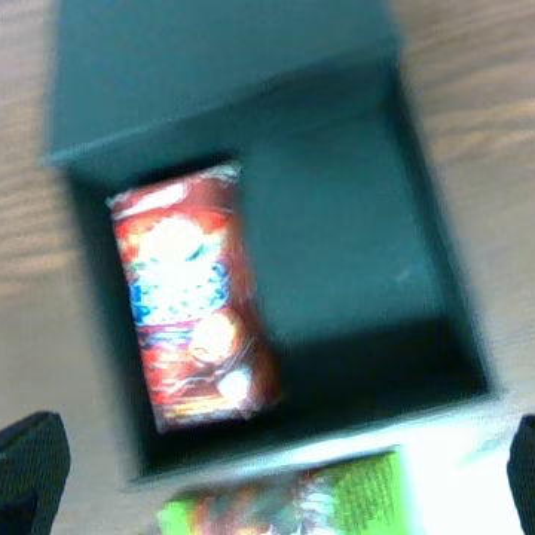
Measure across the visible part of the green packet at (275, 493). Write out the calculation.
True span ≈ 14.4 cm
Edges: (189, 493), (404, 493)
Apparent span = 404 − 189 = 215 px
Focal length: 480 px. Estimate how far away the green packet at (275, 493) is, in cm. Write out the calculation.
Distance = focal length × true span / apparent span = 480 × 14.4 / 215 = 32.1 cm
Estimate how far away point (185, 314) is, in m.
0.27
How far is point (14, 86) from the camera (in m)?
0.36
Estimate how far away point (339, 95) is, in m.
0.28
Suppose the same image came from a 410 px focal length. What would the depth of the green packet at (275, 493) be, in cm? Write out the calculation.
Distance = focal length × true span / apparent span = 410 × 14.4 / 215 = 27.5 cm
